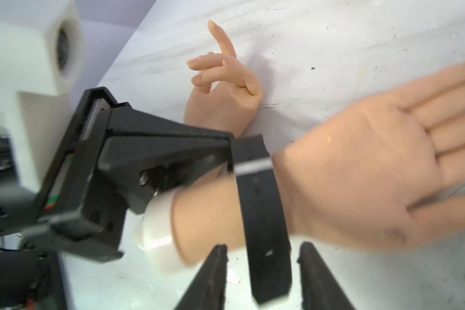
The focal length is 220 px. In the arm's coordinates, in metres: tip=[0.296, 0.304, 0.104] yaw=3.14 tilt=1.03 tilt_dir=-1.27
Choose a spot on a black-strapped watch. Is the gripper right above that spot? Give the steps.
Black-strapped watch: at (267, 243)
Spot straight below the gripper: (270, 256)
Offset right in the picture ≈ 0.000 m
Offset up in the picture ≈ 0.006 m
Picture right, in the arm's axes = (cos(yaw), sin(yaw)) = (cos(3.14), sin(3.14)) = (-1.000, 0.002)
Picture up, in the arm's axes = (-sin(yaw), cos(yaw)) = (-0.002, -1.000)
Move = offset right · picture right + offset up · picture up = 0.000 · (-1.000, 0.002) + 0.006 · (-0.002, -1.000) = (0.000, -0.006) m
Goal = tip + move = (0.296, 0.304) + (0.000, -0.006) = (0.296, 0.298) m
Distance to move = √(0.000² + (-0.006)²) = 0.006 m
Lined up (within 0.02 m)? 0.006 < 0.02, so yes
